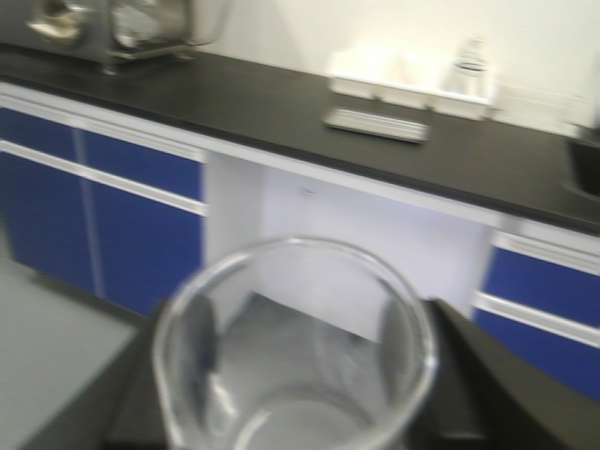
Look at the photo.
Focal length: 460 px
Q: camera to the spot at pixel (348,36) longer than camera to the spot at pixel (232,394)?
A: Yes.
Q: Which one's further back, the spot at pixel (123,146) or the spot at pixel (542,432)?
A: The spot at pixel (123,146).
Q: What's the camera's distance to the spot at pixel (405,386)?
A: 3.6 inches.
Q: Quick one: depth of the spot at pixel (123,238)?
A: 52.0 inches.
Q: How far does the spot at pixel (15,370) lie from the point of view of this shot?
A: 51.0 inches.
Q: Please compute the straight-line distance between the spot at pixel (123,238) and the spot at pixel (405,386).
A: 52.6 inches.
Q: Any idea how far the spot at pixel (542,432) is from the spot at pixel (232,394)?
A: 2.8 inches.
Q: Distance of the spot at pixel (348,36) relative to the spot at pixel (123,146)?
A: 32.7 inches.
